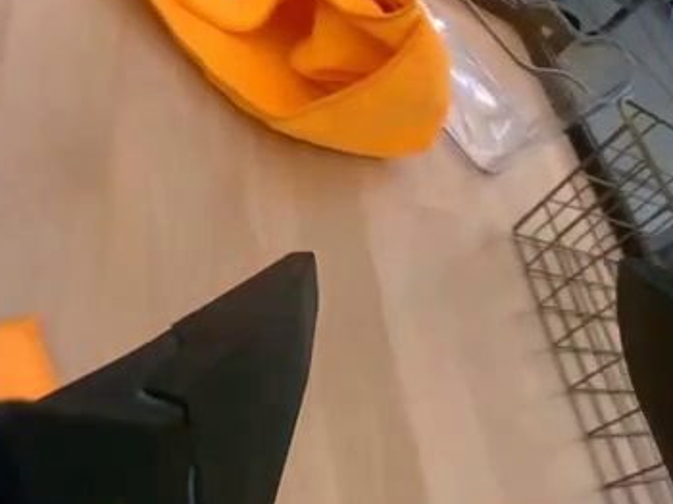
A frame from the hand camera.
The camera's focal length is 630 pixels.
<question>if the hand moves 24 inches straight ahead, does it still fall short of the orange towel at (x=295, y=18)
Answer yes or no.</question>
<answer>no</answer>
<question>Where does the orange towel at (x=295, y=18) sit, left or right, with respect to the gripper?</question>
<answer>I'm going with left.</answer>
